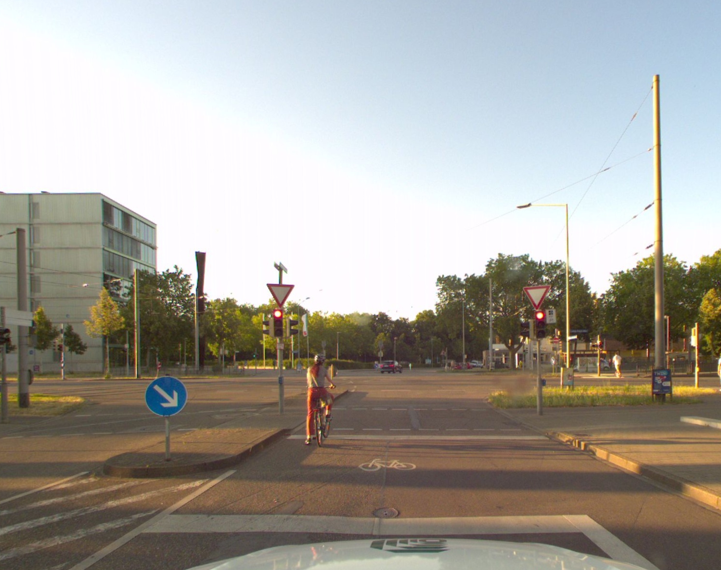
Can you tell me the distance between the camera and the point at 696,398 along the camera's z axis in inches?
618

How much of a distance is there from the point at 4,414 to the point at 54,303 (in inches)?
2579

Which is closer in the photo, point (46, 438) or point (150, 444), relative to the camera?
point (150, 444)

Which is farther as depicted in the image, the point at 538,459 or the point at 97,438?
the point at 97,438

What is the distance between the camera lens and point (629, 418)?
1140 cm

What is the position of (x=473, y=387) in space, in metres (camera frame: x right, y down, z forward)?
(6.49, 5.76, 25.59)

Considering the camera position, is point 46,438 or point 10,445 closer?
point 10,445

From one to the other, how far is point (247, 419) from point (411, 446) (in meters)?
6.43

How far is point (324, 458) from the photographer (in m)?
7.54

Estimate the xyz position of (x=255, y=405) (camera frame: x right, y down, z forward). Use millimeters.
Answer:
(-3869, 4496, 17493)

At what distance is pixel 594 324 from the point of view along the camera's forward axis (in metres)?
55.3

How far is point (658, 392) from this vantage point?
1553 cm

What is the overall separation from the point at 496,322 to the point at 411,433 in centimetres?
5470

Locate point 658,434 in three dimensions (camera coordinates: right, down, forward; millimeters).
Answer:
(5951, 2888, 8457)

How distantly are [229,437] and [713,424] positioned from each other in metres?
10.4

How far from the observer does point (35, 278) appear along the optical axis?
74297 mm

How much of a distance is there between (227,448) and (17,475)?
2953 mm

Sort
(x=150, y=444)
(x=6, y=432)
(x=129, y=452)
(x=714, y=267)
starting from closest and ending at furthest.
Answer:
(x=129, y=452) → (x=150, y=444) → (x=6, y=432) → (x=714, y=267)

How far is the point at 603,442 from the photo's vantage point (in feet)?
25.6

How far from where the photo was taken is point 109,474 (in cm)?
662

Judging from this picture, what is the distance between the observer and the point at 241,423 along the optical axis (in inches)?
472

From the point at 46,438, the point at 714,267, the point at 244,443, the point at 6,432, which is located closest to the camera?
the point at 244,443

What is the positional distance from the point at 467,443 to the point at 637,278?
227 feet
